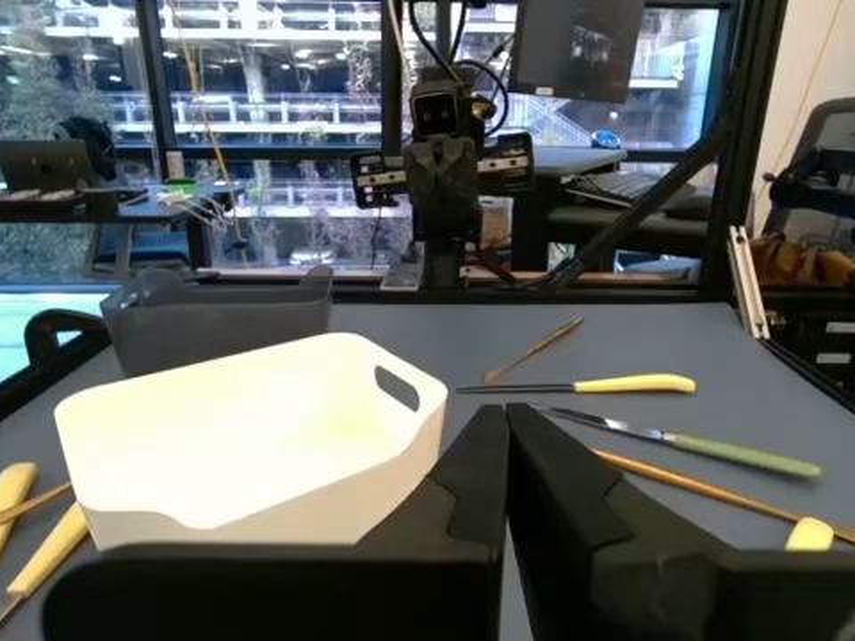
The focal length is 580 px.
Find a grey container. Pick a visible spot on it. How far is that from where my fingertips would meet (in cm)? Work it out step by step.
Where the fingertips would meet: at (500, 428), depth ≈ 11.0 cm
Grey container: at (182, 323), depth ≈ 50.1 cm
Ahead = object depth - fingertip depth = 50.1 - 11.0 = 39.1 cm
Right of the fingertips ≈ -24.0 cm
Down from the fingertips ≈ -2.3 cm
Total distance = √(ahead² + right² + down²) = √(39.1² + (-24.0)² + (-2.3)²) = 45.9 cm
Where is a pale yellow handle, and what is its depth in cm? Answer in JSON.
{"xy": [11, 483], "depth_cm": 36.7}
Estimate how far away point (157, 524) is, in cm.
24.8
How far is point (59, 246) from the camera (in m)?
3.264
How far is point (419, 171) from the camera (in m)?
0.546
